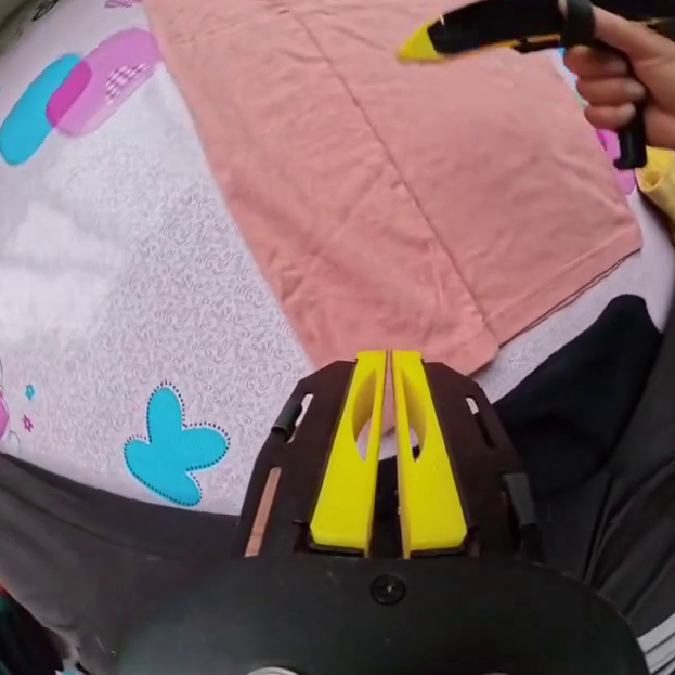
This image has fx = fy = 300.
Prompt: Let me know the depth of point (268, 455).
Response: I'd say 8.0 cm.

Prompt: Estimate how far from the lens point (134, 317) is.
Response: Approximately 21.5 cm.

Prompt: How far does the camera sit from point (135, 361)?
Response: That's 21.7 cm.

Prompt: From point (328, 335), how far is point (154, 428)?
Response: The distance is about 16.2 cm.

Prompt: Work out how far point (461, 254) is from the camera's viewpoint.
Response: Estimated at 23.8 cm.

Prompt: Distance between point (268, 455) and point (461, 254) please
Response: Around 22.5 cm.

